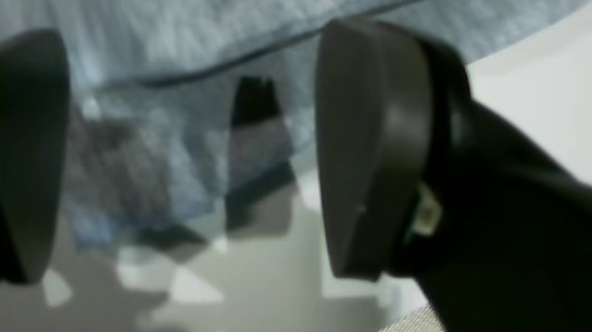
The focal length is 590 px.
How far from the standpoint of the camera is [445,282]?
0.309 ft

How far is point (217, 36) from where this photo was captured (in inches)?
6.79

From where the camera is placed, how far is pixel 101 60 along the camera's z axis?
17.1 centimetres

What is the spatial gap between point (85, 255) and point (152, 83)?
62mm

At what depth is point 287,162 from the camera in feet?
0.647

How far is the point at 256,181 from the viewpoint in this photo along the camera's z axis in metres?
0.196

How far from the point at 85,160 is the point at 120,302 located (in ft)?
0.169

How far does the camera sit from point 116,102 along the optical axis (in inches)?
6.96

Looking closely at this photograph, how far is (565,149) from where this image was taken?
0.764ft

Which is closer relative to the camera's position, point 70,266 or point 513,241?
point 513,241

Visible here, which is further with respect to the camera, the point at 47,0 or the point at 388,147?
the point at 47,0

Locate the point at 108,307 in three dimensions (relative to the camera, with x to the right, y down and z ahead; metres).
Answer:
(-0.064, 0.048, 0.197)

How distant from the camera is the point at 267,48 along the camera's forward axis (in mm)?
183

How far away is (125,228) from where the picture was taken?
0.188 metres

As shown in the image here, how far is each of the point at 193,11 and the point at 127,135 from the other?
44 millimetres

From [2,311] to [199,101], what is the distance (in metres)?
0.097

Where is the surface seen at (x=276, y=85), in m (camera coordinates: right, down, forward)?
(-0.007, -0.026, 0.189)

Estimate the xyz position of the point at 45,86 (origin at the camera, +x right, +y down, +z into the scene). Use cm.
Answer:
(-4.5, -1.4, 9.9)

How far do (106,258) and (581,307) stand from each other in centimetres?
15.5

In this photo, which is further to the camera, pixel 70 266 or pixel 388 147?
pixel 70 266

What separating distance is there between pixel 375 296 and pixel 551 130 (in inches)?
3.46
